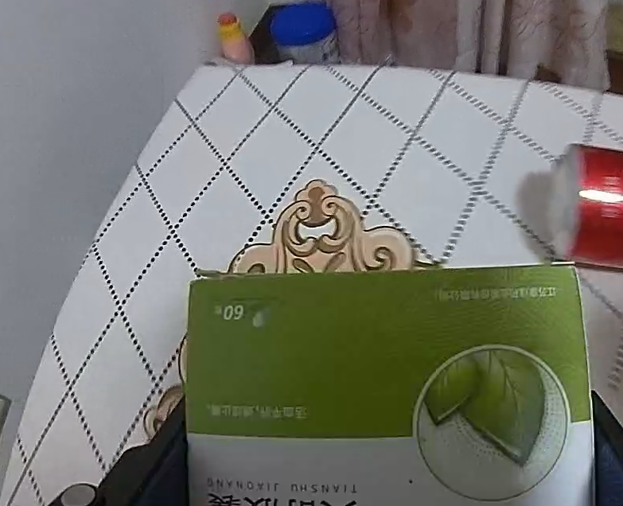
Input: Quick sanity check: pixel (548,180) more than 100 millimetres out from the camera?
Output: Yep
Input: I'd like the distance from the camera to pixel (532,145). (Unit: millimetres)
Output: Roughly 302 millimetres
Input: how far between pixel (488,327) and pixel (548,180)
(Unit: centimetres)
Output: Roughly 23.0 centimetres
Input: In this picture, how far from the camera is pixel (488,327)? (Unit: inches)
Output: Roughly 3.8 inches
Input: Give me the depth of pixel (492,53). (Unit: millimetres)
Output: Roughly 892 millimetres
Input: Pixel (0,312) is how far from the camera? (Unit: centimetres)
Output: Roughly 52.2 centimetres
